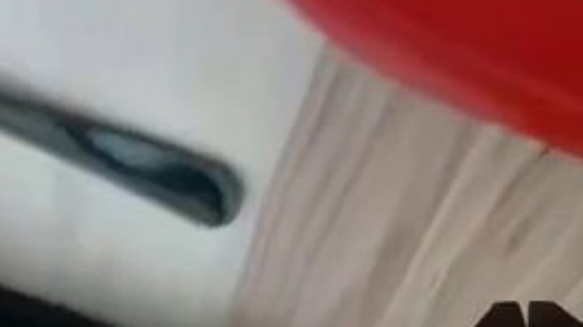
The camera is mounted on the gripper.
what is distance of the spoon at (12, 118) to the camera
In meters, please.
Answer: Approx. 0.173 m.
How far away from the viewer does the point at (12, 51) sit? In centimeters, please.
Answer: Approx. 16.4 cm.
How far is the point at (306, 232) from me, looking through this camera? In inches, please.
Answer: Approx. 6.5 in.
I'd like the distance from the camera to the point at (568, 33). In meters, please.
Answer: Approx. 0.111 m.
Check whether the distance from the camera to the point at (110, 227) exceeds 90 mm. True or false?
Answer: True.
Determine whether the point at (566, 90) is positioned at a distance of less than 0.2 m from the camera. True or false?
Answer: True.
